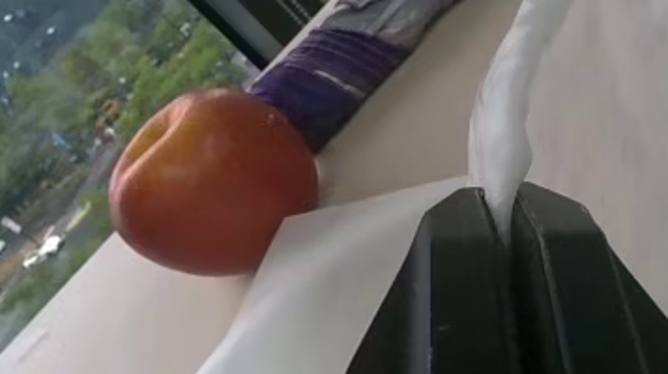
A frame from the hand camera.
Query: What does the apple measure across?
A. 126 millimetres
B. 87 millimetres
Result: B. 87 millimetres
